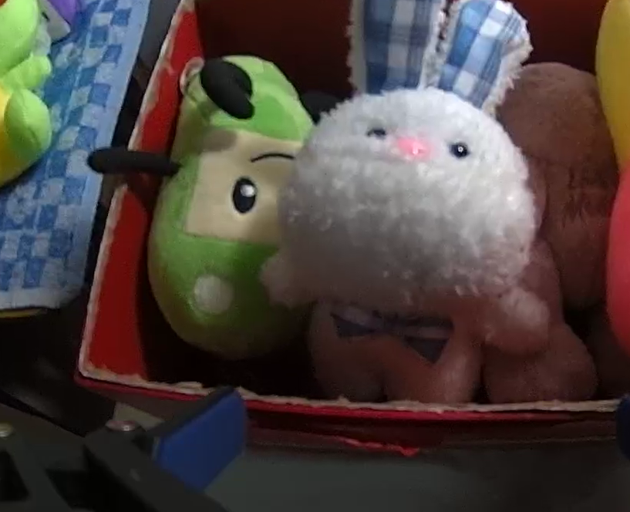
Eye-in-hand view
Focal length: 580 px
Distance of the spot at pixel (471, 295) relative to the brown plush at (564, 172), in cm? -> ~8.3cm.
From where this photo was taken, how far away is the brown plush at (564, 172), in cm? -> ~20.5cm.
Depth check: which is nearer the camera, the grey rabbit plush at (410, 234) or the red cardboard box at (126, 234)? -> The grey rabbit plush.
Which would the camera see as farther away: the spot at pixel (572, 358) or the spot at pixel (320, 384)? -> The spot at pixel (320, 384).
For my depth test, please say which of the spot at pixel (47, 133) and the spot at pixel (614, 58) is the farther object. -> The spot at pixel (47, 133).
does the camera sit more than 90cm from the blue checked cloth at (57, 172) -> No.
